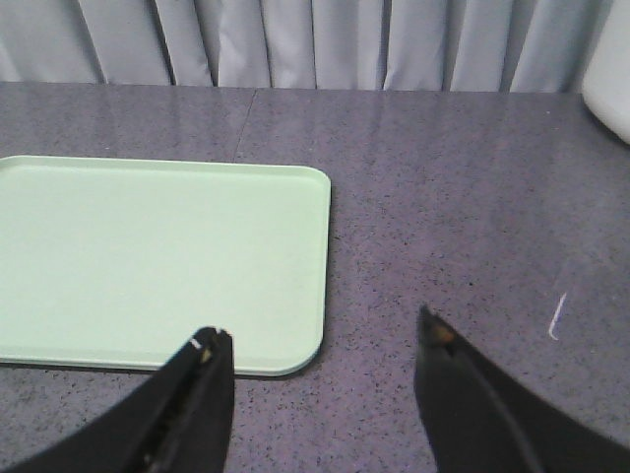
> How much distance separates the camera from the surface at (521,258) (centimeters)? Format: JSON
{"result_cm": 43.4}
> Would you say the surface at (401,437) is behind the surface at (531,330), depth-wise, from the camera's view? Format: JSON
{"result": false}
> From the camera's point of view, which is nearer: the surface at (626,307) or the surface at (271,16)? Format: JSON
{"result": "surface at (626,307)"}
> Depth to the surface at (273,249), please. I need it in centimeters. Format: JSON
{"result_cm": 43.9}
